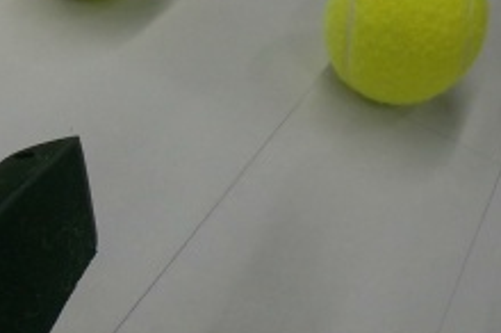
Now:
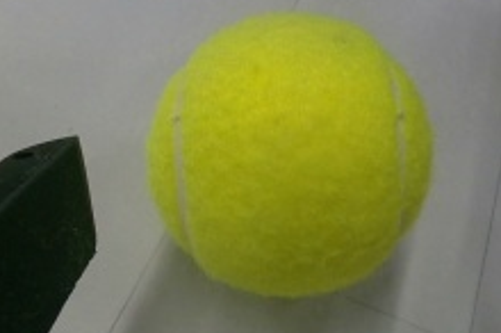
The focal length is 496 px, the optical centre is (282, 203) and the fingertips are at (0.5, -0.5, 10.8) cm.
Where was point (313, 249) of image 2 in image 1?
[411, 68]
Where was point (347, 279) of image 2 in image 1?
[429, 91]
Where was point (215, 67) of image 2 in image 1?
out of view
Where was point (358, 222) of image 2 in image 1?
[441, 48]
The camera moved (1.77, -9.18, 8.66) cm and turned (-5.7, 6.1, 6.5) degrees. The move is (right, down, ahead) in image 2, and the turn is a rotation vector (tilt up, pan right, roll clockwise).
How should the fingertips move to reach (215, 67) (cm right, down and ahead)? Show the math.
Same point in image 1: out of view, so can't triangulate
Depth by eye ≈ 9.7 cm
Right of the camera = (x - centre x) × depth / focal length = (215 - 282) × 9.7 / 496 = -1.3 cm
Down from the camera = (y - centre y) × depth / focal length = (67 - 203) × 9.7 / 496 = -2.7 cm
Offset = (right, down, depth) - fingertips = (-1.3, -2.7, 9.7) - (0.5, -0.5, 10.8) = (-1.8, -2.2, -1.1) cm
Between the fingers? no
